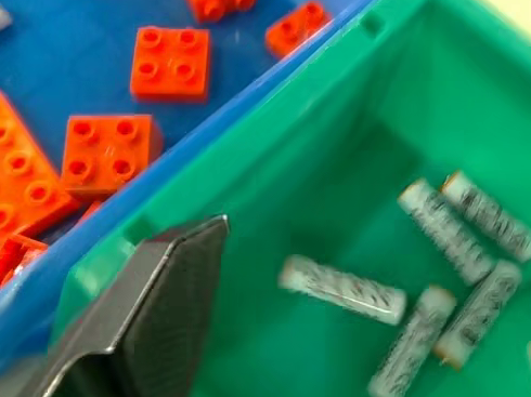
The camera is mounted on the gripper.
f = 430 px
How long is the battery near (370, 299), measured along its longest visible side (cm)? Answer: Estimated 5.3cm.
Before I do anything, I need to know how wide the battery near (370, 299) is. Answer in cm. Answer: Around 1.3cm across.
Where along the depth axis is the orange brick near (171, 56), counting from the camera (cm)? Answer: 19.3cm, roughly.
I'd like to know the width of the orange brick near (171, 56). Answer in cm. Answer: Around 3.3cm across.
